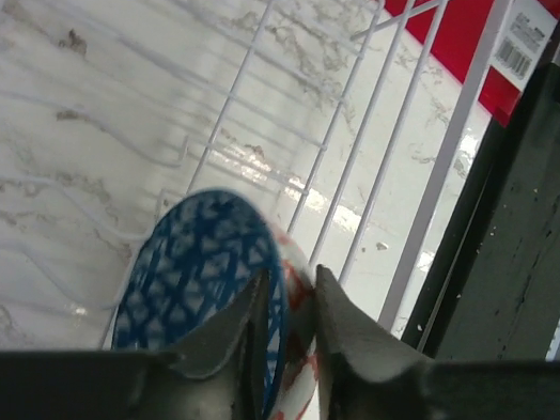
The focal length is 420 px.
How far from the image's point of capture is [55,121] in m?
0.219

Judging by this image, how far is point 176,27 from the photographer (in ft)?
0.786

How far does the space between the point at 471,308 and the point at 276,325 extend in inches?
9.85

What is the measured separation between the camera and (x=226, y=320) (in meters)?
0.096

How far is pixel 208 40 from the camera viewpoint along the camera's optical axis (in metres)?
0.246

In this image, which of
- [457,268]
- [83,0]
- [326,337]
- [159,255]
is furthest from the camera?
[457,268]

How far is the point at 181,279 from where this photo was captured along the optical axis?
188 millimetres

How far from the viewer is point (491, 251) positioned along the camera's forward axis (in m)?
0.326

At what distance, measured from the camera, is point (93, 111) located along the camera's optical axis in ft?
0.741

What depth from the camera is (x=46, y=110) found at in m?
0.218

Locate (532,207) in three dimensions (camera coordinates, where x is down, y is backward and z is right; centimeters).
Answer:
(-0.2, -33.9, 21.1)

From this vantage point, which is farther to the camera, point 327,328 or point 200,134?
point 200,134

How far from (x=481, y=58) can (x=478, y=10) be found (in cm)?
18.0

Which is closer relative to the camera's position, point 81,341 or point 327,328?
point 327,328

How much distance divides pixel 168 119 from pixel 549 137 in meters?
0.308

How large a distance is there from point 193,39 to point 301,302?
0.177m

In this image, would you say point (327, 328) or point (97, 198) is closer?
point (327, 328)

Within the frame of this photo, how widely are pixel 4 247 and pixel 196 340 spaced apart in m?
0.176

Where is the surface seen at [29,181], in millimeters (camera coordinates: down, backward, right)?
(-14, -214, -125)

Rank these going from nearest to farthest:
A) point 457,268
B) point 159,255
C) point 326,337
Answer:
point 326,337, point 159,255, point 457,268

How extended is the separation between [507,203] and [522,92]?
8.8cm

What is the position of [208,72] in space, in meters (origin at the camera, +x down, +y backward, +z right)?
(-0.080, -0.246, -0.041)

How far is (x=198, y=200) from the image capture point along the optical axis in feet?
0.620
